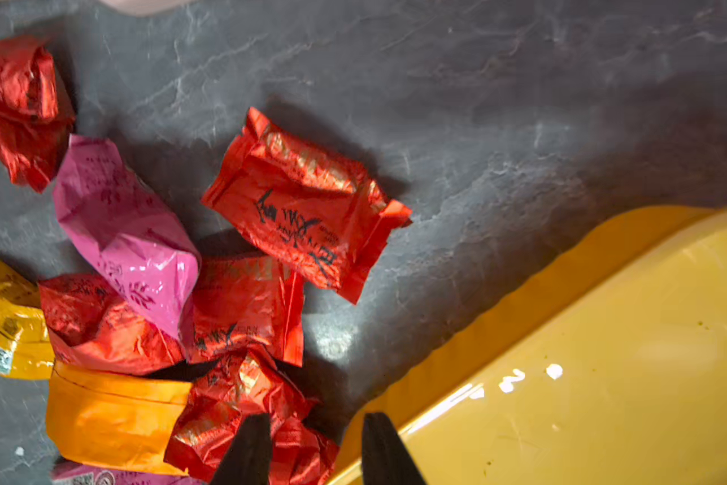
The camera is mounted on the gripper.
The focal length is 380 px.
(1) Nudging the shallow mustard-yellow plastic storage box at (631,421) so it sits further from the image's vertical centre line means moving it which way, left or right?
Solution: right
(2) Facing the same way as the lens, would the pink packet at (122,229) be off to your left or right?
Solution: left
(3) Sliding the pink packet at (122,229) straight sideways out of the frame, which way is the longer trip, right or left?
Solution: right
